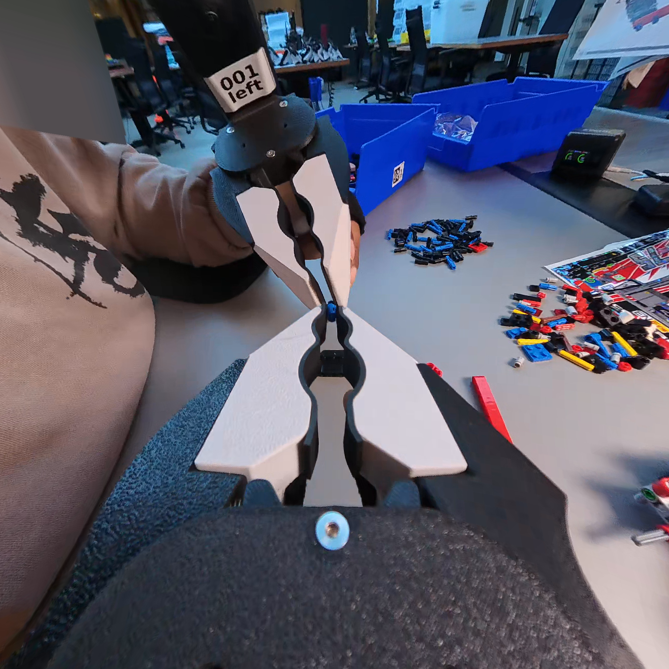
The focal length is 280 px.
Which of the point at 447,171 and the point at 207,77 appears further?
the point at 447,171

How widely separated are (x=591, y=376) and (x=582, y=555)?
0.429ft

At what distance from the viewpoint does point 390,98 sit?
162.30 inches

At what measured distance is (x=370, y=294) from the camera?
12.20 inches

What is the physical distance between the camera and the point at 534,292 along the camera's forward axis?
0.954ft

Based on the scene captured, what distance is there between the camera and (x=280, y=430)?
0.072 metres

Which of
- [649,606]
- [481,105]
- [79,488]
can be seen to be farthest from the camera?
[481,105]

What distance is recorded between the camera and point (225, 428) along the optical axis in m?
0.072

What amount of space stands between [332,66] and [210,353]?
291.2 centimetres

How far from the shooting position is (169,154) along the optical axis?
3694 millimetres

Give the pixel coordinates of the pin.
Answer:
(330, 310)

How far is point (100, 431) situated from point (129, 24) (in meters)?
7.067

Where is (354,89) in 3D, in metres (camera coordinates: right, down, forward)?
(0.342, -4.180, 4.786)

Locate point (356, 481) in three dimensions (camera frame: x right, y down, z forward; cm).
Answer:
(1.4, 9.4, 18.0)

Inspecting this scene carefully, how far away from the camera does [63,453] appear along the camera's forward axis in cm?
17.3

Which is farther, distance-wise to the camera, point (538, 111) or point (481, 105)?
point (481, 105)

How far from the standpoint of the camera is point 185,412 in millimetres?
76

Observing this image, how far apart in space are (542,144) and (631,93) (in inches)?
181.44
